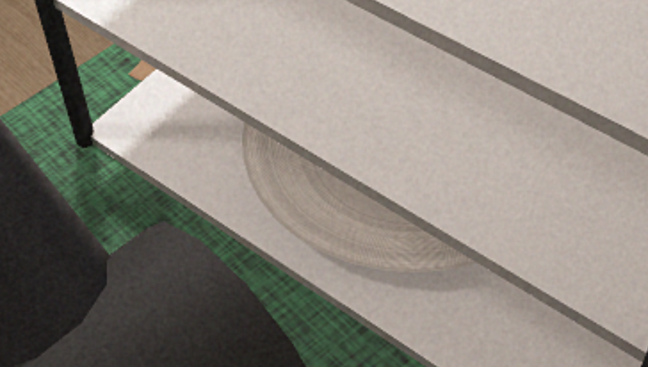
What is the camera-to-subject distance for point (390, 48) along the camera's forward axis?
81.5 centimetres

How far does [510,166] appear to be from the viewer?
0.748m

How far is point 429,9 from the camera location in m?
0.614

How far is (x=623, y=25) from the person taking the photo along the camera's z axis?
60.2 cm

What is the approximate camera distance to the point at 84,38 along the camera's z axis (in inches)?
87.44

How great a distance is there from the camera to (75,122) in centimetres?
96.1

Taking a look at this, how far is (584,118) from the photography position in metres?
0.575
